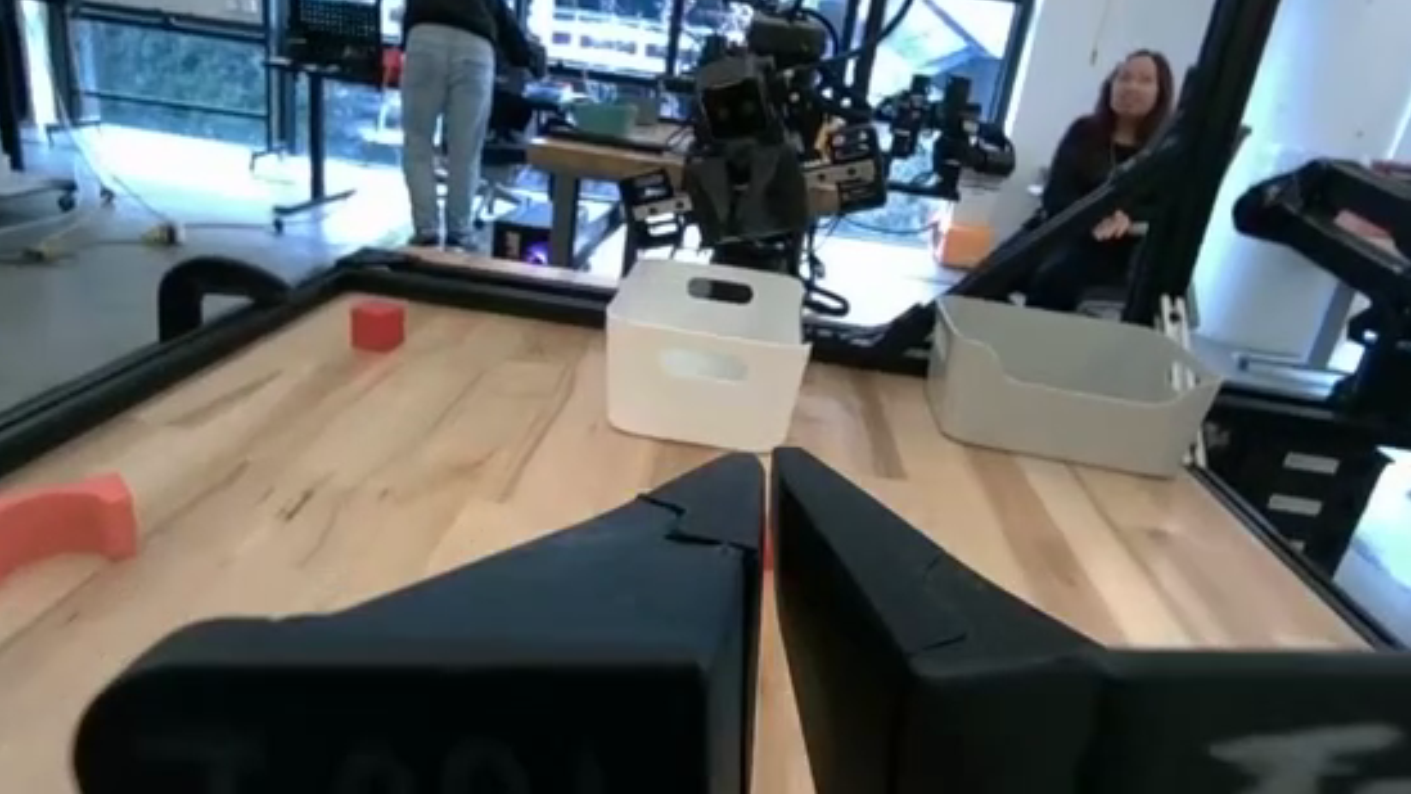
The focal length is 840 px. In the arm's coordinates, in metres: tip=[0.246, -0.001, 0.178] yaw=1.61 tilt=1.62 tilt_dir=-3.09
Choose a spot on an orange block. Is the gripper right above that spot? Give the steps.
Orange block: at (16, 528)
Where the gripper would land: below the picture
Offset right in the picture ~ -0.278 m
Offset up in the picture ~ 0.216 m
Picture right, in the arm's axes = (cos(yaw), sin(yaw)) = (cos(1.61), sin(1.61)) = (-0.039, 0.999)
Picture up, in the arm's axes = (-sin(yaw), cos(yaw)) = (-0.999, -0.039)
Move = offset right * picture right + offset up * picture up = -0.278 * (-0.039, 0.999) + 0.216 * (-0.999, -0.039) = (-0.205, -0.286) m
New position = tip + move = (0.246, -0.001) + (-0.205, -0.286) = (0.041, -0.287) m
Distance to move = sqrt((-0.205)**2 + (-0.286)**2) = 0.352 m
Lined up (within 0.02 m)? 0.352 >= 0.02, so no
